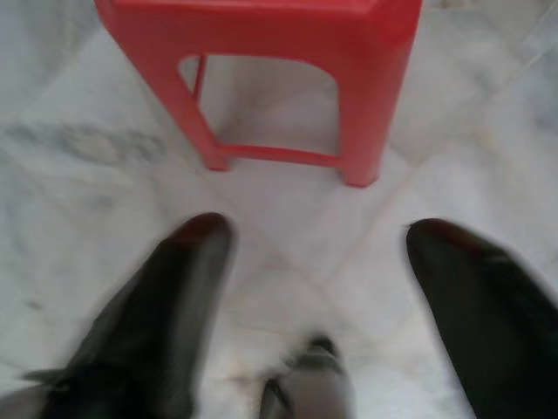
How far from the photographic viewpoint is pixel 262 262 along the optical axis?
66.1cm

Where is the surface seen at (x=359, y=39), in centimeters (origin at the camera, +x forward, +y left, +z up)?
(25.1, -5.9, 11.8)

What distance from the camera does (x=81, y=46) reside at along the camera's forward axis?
2.686 feet

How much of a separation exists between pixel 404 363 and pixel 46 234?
0.789 meters

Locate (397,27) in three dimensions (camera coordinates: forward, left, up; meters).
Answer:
(0.248, -0.085, 0.126)

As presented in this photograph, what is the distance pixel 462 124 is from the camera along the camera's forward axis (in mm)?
644

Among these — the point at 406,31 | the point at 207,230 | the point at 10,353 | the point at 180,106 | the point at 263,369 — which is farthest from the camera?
the point at 10,353

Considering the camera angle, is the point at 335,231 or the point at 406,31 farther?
the point at 335,231

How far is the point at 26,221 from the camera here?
791mm

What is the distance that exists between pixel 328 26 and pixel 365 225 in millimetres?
449

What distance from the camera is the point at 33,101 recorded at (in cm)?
81.7

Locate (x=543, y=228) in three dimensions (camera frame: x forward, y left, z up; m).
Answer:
(0.610, -0.466, -0.043)

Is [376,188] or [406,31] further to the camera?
[376,188]

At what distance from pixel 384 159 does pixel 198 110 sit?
368 mm

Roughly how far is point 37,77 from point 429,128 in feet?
2.891

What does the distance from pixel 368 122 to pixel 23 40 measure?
0.896 m

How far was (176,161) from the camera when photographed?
707 millimetres

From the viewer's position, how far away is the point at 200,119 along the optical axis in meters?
0.465

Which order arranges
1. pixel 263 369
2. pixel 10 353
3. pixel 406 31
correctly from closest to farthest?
pixel 406 31 → pixel 263 369 → pixel 10 353

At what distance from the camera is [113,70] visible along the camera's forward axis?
0.790 meters

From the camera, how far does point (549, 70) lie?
64.0 cm

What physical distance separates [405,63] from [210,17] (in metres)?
0.164

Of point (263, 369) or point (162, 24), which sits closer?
point (162, 24)
